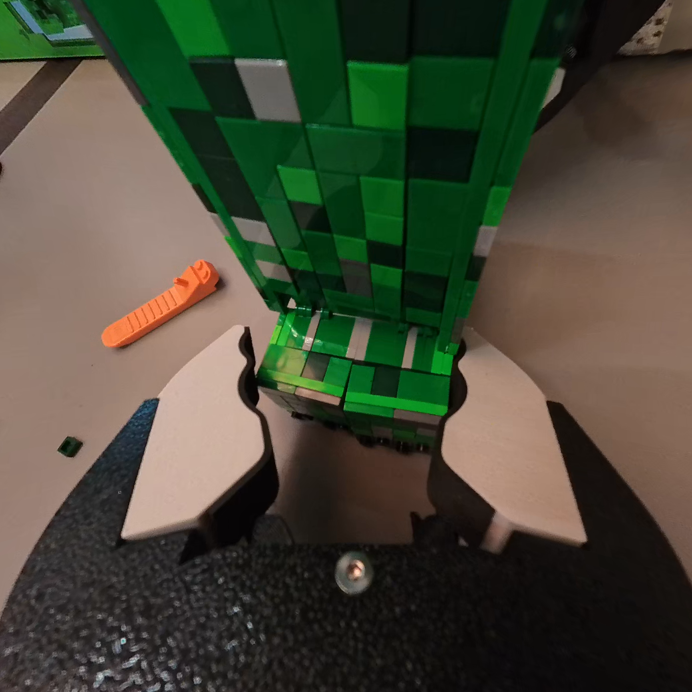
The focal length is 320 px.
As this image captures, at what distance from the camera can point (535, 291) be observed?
0.16 metres

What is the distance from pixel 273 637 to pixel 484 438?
2.22 inches

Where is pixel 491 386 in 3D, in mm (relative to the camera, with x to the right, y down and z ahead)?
(42, 12, 92)

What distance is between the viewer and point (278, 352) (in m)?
0.12

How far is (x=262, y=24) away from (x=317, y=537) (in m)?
0.15

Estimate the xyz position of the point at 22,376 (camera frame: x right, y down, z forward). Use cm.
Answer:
(-18.5, 1.8, 18.7)

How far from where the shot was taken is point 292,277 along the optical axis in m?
0.10

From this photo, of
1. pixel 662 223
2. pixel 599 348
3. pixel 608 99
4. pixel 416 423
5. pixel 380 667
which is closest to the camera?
pixel 380 667

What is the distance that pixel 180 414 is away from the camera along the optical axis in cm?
8.3

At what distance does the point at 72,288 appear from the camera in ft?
0.69

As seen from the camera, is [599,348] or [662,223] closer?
[599,348]

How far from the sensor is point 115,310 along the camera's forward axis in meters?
0.20

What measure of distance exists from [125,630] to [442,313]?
0.09 metres

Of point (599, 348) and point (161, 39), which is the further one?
point (599, 348)

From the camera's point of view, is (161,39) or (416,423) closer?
(161,39)

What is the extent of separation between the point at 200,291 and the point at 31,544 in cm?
14.0

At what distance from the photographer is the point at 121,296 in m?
0.20

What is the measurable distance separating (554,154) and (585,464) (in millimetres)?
211

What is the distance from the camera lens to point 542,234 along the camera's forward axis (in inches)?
6.99

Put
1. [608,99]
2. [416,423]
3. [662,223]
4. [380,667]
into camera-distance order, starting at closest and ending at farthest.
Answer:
[380,667]
[416,423]
[662,223]
[608,99]

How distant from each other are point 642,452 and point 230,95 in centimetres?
17.9

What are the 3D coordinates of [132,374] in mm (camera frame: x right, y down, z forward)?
(-117, 16, 178)

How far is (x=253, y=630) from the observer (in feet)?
0.14
